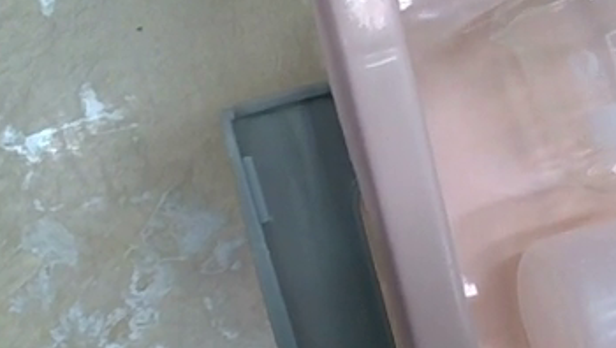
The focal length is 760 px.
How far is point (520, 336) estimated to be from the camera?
11.58 inches

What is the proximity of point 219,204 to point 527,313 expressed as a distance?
0.400 ft

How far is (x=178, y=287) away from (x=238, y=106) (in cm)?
6.9

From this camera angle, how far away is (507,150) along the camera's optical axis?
0.287 metres

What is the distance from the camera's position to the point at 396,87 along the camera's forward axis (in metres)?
0.131

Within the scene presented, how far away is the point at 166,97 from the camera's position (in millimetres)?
270

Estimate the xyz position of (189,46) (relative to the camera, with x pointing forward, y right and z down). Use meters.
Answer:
(0.269, -0.040, -0.042)

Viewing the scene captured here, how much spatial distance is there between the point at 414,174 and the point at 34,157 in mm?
173

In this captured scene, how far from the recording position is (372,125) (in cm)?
13.1

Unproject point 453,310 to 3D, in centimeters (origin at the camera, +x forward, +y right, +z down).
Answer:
(13.7, 2.7, 2.5)

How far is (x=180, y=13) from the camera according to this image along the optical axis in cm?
26.8

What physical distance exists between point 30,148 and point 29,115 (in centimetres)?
1.1

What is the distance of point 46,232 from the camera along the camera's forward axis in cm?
27.0

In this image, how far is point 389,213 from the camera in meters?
0.134

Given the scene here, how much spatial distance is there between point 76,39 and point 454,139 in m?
0.136

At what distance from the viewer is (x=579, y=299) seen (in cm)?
25.5

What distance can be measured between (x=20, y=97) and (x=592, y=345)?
21.0 centimetres

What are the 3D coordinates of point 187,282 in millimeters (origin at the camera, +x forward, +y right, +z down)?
(278, -43, 40)
